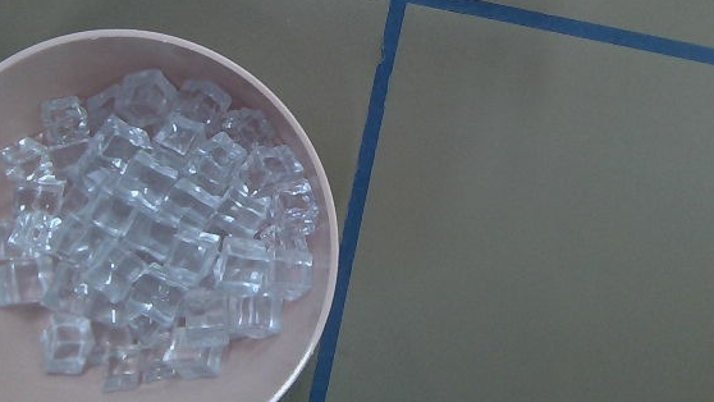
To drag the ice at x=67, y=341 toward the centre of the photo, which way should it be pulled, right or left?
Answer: right
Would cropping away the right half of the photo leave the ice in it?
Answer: yes
